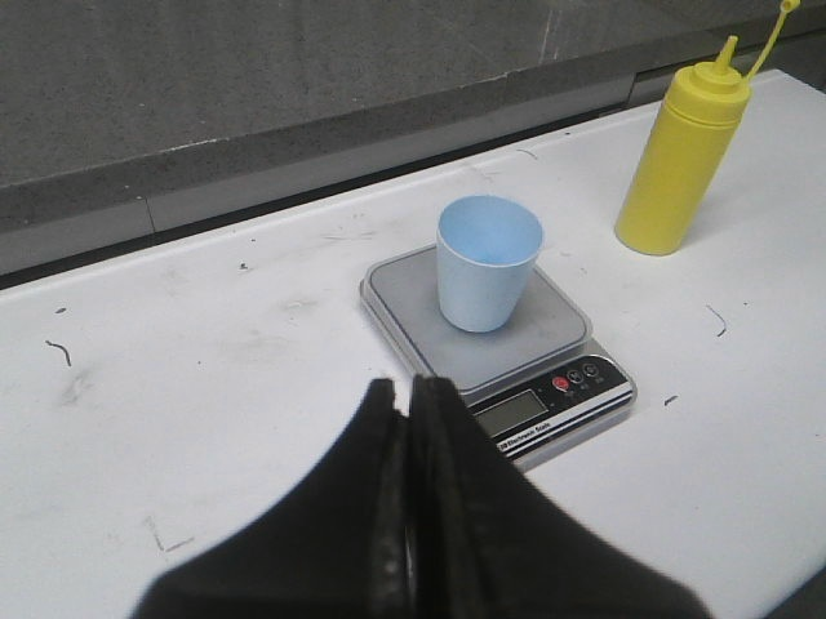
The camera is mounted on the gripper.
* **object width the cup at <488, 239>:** 0.065 meters
